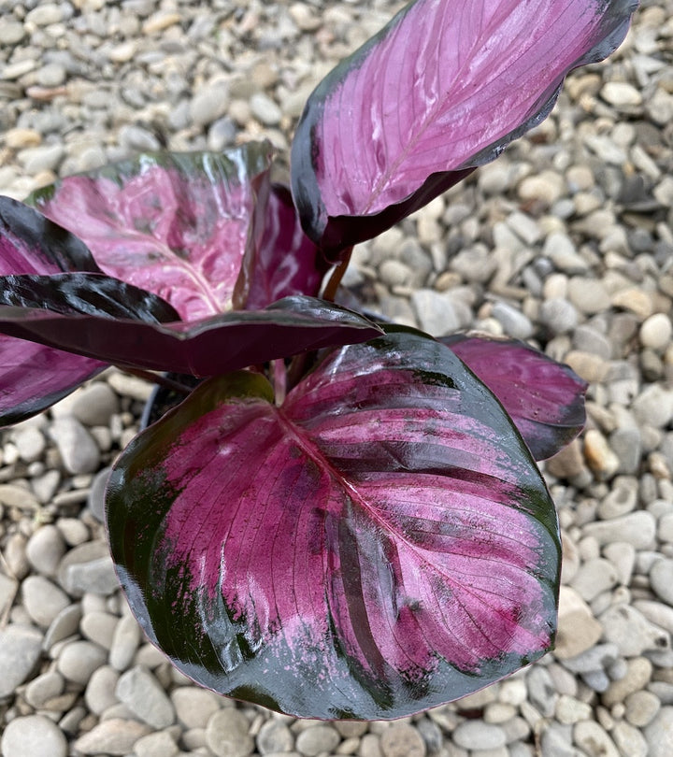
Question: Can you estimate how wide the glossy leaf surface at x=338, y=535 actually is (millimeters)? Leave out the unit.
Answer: 110

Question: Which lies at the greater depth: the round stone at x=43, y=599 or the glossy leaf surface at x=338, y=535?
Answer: round stone

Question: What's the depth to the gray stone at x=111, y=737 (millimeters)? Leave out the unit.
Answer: 315

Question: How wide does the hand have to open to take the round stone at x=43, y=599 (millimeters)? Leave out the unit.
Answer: 14

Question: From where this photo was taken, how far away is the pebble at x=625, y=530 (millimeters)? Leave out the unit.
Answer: 362

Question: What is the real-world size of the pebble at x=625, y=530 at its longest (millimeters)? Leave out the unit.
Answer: 26

